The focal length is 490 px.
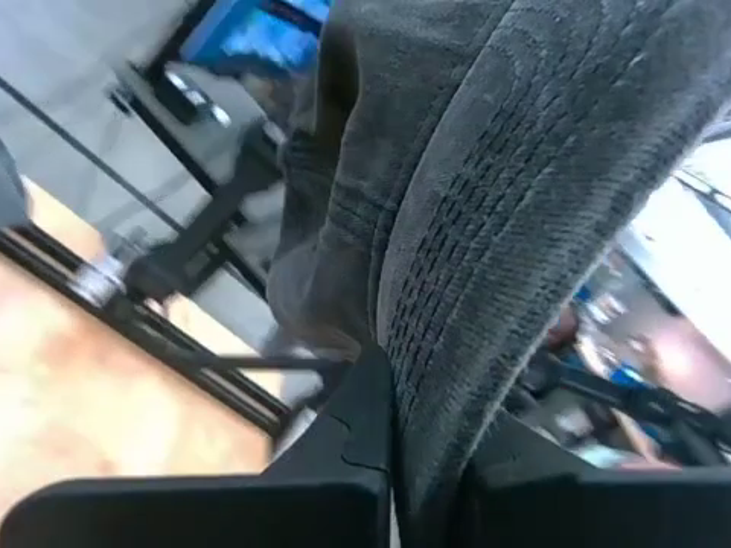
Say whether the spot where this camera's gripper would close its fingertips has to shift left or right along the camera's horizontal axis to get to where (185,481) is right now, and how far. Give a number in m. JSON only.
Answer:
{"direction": "left", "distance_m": 0.019}

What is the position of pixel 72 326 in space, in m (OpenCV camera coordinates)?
(-0.451, 0.081, 0.735)

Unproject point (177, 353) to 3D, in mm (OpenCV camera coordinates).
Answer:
(-326, 138, 837)

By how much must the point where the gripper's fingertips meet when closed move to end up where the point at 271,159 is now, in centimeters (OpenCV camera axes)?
(-13.7, -18.1, 57.6)

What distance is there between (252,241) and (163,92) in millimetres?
388

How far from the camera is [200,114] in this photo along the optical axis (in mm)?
1123

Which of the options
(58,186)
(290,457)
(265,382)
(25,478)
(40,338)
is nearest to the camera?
(290,457)

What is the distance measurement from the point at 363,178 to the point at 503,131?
48mm

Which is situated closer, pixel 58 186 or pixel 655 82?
pixel 655 82

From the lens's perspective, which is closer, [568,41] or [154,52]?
[568,41]

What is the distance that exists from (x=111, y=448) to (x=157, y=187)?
2.206 metres

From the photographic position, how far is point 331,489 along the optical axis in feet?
0.115

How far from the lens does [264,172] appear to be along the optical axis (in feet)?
2.286

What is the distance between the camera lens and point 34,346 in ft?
2.188

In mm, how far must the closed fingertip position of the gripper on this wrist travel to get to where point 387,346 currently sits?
10

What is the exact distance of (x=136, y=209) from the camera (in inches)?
93.86

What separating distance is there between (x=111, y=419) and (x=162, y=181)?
2.241m

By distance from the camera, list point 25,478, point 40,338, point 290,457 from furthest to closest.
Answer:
1. point 40,338
2. point 25,478
3. point 290,457

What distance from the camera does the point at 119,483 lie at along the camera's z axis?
0.035 meters

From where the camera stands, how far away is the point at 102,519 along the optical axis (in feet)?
0.115

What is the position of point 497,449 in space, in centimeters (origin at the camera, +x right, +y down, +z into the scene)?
(1.7, 2.3, 6.4)

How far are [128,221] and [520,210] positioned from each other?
2.500 meters

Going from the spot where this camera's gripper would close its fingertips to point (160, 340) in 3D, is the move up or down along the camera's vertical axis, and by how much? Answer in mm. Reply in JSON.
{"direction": "down", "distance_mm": 94}

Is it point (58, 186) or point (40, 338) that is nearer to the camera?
point (40, 338)

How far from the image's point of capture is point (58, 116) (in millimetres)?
2339

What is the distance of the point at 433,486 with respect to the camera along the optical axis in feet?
0.247
